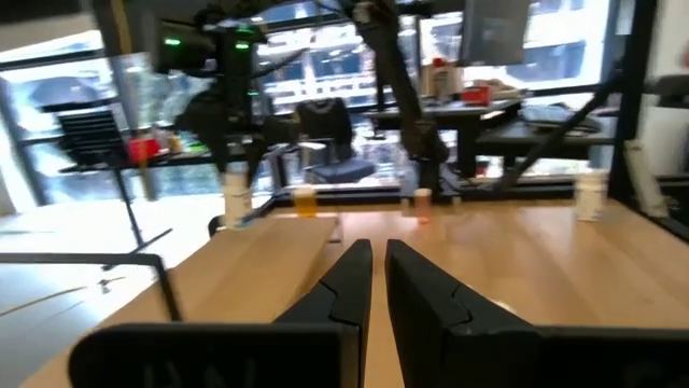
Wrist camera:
What margin of depth does the point at column 557, row 191 have over the point at column 254, row 130?
[A] 15.6 cm
[B] 23.8 cm
B
Please compute the straight-line distance between the point at column 154, row 147 and the point at column 228, row 151.
[A] 462.5 cm
[B] 228.9 cm
B
Say the depth of the point at column 228, row 151.
[A] 71.0 cm
[B] 49.6 cm
B
Estimate how far the point at column 200, row 279 lies from the point at column 98, row 309 in the physical scene.
[A] 22.5 cm
[B] 222.1 cm
[C] 48.2 cm
[D] 103.5 cm
B
